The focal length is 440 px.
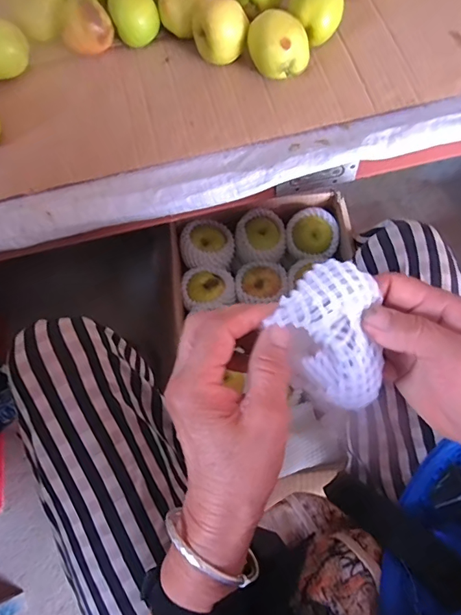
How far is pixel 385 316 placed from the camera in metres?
0.27

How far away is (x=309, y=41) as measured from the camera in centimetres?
54.2

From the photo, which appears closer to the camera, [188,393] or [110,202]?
[188,393]

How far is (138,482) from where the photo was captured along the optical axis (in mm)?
358

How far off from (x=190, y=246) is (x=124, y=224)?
0.19 m

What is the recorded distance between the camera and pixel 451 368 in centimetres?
24.8

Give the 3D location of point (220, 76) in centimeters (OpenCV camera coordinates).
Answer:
(-1.2, -28.4, 56.3)

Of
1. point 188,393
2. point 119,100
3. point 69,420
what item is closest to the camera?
point 188,393

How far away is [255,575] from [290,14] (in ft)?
1.82

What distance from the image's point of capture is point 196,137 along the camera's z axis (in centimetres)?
52.6

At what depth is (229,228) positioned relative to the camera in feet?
2.31

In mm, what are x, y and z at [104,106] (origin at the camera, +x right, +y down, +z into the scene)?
(-152, -241, 553)

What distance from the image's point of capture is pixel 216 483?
0.25 m

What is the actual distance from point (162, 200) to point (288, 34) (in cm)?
22.9

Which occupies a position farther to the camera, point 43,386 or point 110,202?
point 110,202

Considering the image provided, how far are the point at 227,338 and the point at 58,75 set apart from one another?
1.617 feet

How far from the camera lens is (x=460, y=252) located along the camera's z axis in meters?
0.96

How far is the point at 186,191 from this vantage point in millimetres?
494

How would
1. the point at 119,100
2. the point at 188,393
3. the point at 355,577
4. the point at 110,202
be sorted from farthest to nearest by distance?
the point at 119,100
the point at 110,202
the point at 355,577
the point at 188,393

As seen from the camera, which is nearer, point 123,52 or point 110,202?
point 110,202

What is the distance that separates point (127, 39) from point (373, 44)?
30.9 centimetres

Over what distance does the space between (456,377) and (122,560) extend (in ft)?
0.92

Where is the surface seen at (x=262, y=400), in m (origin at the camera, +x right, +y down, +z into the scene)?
(0.018, 0.053, 0.246)
